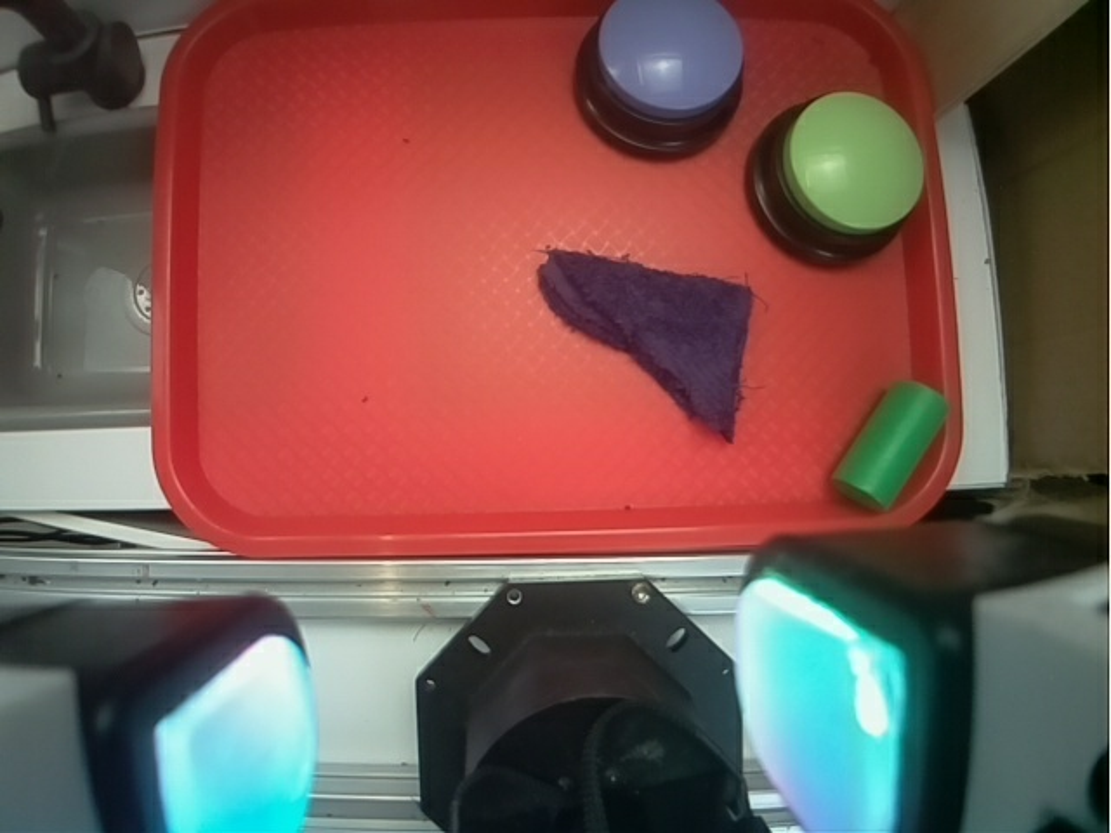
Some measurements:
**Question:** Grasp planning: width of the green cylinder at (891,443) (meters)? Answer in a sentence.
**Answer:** In reality, the green cylinder at (891,443) is 0.033 meters wide.

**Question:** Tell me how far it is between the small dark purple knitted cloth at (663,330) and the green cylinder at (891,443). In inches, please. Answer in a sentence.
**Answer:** The distance from the small dark purple knitted cloth at (663,330) to the green cylinder at (891,443) is 4.9 inches.

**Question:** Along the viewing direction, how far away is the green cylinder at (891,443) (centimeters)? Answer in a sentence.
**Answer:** The distance from the camera to the green cylinder at (891,443) is 27.4 centimeters.

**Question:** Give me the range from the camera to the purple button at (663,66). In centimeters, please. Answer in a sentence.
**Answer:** In camera coordinates, the purple button at (663,66) has a depth of 26.5 centimeters.

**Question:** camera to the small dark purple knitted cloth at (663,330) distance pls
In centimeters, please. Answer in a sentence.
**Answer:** In camera coordinates, the small dark purple knitted cloth at (663,330) has a depth of 28.0 centimeters.

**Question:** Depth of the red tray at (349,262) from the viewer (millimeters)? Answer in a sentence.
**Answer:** The red tray at (349,262) lies at roughly 293 millimeters from the camera.

